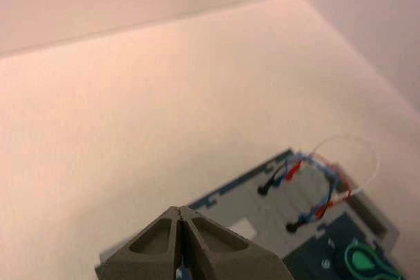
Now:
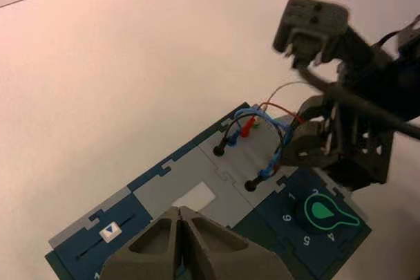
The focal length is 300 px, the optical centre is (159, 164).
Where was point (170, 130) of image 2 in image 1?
[212, 165]
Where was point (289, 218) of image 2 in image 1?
[327, 265]
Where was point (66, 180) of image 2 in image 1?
[113, 200]
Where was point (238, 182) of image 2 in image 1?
[280, 223]
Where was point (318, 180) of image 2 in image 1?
[358, 231]
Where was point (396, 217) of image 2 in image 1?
out of view
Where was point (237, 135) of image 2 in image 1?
[281, 178]
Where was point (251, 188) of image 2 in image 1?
[291, 230]
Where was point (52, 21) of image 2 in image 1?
[114, 55]
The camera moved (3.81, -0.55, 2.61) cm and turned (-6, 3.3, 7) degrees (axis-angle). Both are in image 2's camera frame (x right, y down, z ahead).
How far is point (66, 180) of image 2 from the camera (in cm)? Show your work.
In image 1: (113, 200)
Lens distortion: small
Corrected for the turn = (113, 200) rotated by (6, -3.3, -7) degrees = (98, 175)
Disparity in x = 98 - 66 = 32 px
Pixels from centre = 98 - 159 = -61 px
Depth = (focal length * move right - pixels from centre * move ahead) / disparity = (300 * 3.81 - (-61) * 2.61) / 32 = (1143 - (-159.21)) / 32 = 1302.21 / 32 = 40.7 cm
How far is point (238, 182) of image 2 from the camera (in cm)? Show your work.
In image 1: (280, 223)
Lens distortion: small
Corrected for the turn = (280, 223) rotated by (6, -3.3, -7) degrees = (263, 177)
Disparity in x = 263 - 238 = 25 px
Pixels from centre = 263 - 159 = 104 px
Depth = (focal length * move right - pixels from centre * move ahead) / disparity = (300 * 3.81 - 104 * 2.61) / 25 = (1143 - 271.44) / 25 = 871.56 / 25 = 34.9 cm
